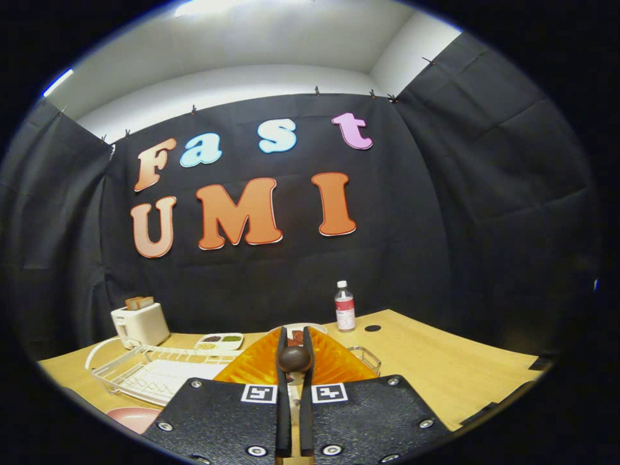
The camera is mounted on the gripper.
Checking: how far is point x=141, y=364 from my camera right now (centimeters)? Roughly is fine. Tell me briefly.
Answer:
30 cm from the camera.
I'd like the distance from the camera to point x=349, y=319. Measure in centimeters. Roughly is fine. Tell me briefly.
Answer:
Maybe 59 cm.
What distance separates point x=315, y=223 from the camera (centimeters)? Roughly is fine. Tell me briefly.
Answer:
Looks like 84 cm.
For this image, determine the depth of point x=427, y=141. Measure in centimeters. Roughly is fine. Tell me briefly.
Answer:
85 cm.
